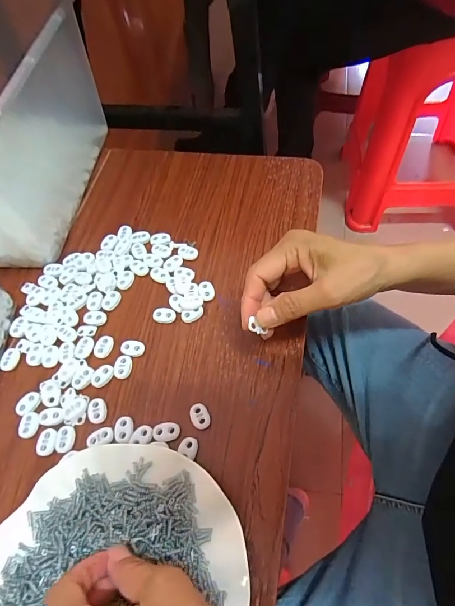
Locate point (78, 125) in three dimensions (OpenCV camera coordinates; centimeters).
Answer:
(-19.6, -23.7, 53.1)

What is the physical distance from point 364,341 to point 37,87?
0.508 meters

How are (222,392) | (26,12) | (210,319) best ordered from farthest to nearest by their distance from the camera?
(26,12), (210,319), (222,392)

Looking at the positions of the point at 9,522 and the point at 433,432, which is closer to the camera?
the point at 9,522

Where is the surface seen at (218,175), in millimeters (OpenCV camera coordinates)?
(-7, -154, 456)

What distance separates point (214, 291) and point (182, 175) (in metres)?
0.179

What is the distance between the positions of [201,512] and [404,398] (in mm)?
272

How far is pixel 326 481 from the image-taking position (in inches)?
32.96

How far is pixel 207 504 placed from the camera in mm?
256

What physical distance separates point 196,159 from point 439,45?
56.7 cm

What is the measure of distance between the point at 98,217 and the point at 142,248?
0.278 feet

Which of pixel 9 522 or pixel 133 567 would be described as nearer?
pixel 133 567

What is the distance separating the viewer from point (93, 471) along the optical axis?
0.282 m

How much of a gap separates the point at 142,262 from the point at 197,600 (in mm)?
308

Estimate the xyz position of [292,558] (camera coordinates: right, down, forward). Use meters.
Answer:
(0.127, 0.497, 0.637)

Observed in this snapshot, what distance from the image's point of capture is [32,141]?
0.479m

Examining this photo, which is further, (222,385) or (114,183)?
(114,183)

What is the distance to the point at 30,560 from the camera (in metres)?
0.254

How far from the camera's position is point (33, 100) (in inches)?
19.69

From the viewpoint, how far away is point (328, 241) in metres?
0.270

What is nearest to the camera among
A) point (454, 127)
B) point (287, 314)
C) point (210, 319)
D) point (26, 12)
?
point (287, 314)

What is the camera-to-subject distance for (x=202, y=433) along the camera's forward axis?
29.7 cm

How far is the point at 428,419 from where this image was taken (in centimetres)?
37.0
